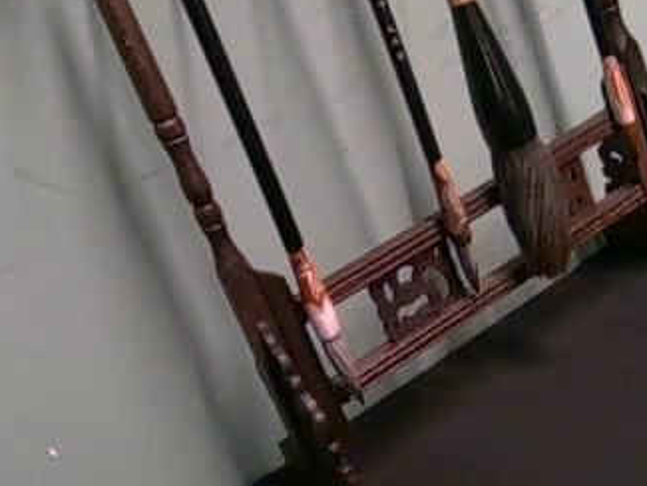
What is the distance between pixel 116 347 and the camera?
396mm

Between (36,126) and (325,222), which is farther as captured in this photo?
(325,222)

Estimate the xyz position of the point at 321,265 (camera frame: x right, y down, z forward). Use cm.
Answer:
(-0.2, 1.1, 43.3)

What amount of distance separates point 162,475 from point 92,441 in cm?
4.3

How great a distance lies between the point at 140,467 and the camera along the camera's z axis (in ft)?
1.377

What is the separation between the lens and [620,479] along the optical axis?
0.379m

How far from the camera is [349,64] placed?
0.400 meters

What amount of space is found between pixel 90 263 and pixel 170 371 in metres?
0.073

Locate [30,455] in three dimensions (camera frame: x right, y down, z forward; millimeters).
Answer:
(-146, 105, 396)

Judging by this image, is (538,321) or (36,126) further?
(538,321)

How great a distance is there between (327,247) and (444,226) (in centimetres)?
8.3

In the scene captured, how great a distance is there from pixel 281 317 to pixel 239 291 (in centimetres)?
2.2

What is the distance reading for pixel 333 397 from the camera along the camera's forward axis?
0.341 m

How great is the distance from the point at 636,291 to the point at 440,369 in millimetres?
119

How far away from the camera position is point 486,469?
402mm

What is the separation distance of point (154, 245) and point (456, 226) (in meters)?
0.146

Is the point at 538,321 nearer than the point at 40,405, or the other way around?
the point at 40,405

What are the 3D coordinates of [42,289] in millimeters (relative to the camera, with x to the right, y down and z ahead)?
(-134, 22, 373)

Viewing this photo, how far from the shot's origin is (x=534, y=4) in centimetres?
47.5

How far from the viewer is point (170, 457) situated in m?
0.425

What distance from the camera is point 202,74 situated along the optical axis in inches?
15.25
